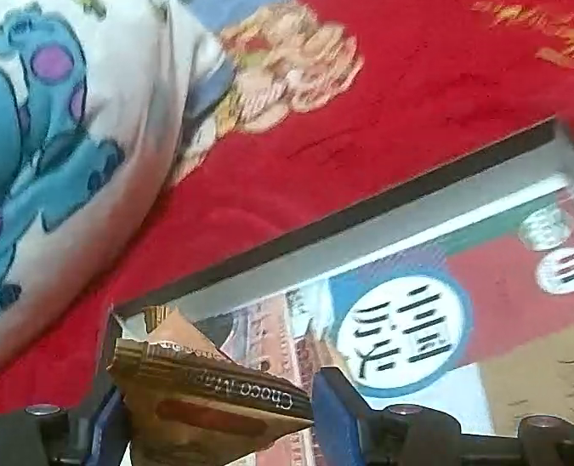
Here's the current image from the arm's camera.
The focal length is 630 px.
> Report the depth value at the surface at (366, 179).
Around 0.458 m
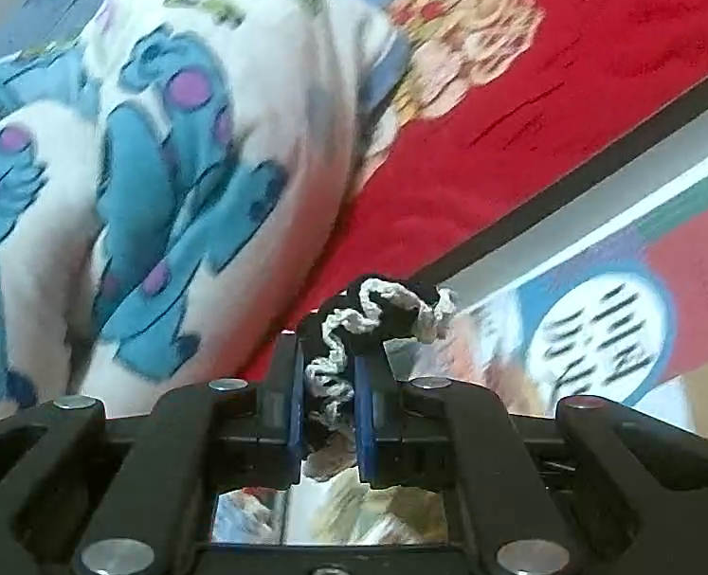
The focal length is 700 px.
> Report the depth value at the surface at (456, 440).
Around 0.086 m
